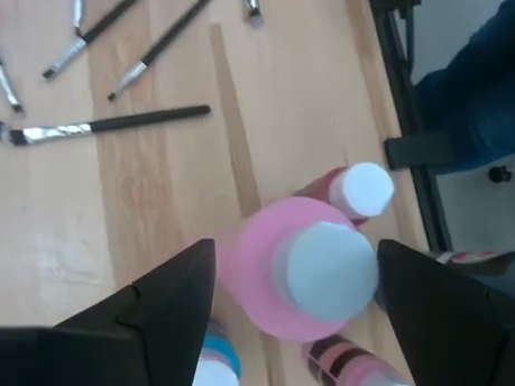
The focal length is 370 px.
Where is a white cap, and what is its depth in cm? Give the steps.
Location: (361, 190)
Edge pixels: (340, 174), (386, 208)
Size in the image = √((386 − 340)² + (208 − 174)²) = 57 px
True size ≈ 2.8 cm
Depth = focal length × true size / size in the image = 370 × 2.8 / 57 = 18.2 cm
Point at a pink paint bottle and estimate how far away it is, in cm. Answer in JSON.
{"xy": [343, 365], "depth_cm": 19.5}
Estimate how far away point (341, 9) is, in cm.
30.8
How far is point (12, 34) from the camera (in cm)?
25.2
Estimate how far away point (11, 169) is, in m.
0.236
